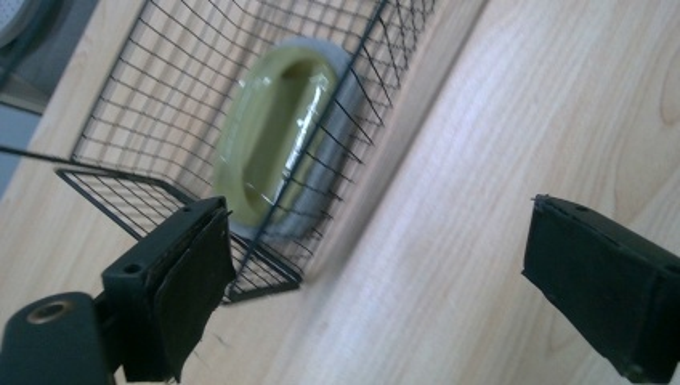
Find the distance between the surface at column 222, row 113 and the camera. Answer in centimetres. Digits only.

27.0

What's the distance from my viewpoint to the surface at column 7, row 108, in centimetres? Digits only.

106.9

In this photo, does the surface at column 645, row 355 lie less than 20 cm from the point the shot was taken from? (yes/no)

yes

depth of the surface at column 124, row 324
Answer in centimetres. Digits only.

6.0

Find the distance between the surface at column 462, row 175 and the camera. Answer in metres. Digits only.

0.203

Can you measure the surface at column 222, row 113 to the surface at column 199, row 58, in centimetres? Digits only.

5.7

